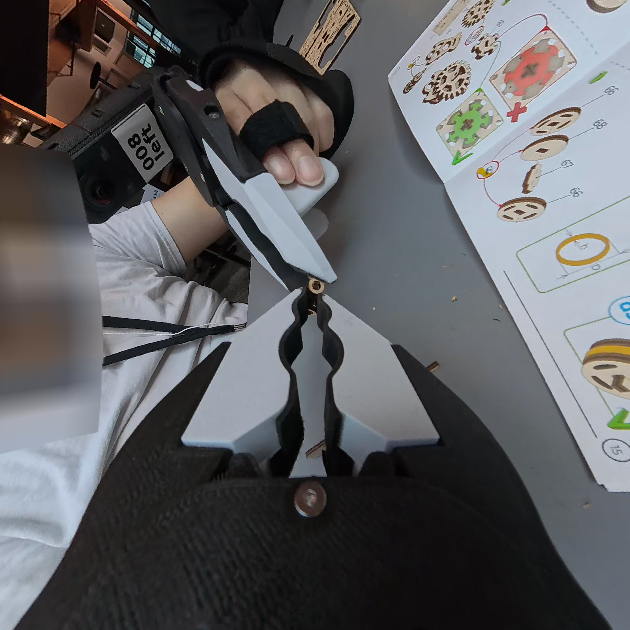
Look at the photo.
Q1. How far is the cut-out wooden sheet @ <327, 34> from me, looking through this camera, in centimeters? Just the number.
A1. 36

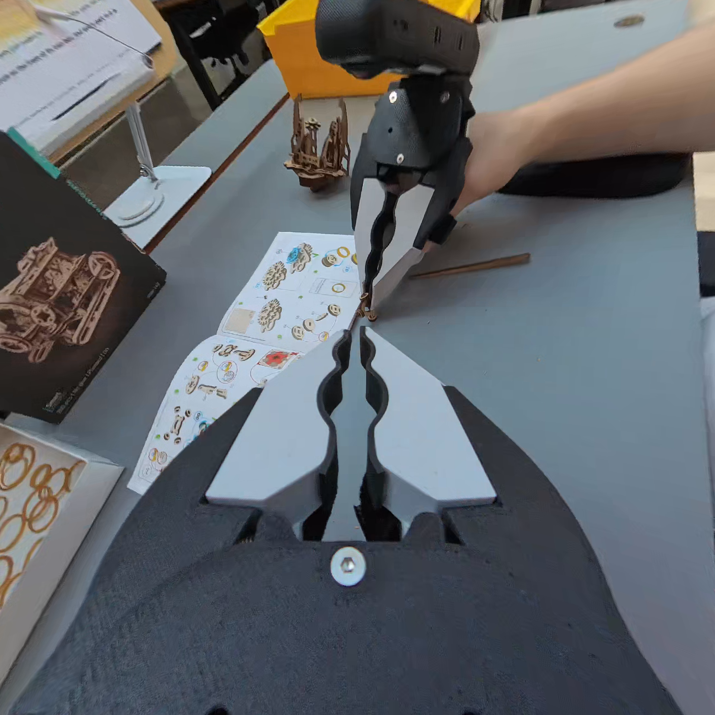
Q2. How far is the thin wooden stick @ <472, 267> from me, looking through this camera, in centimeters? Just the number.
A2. 27

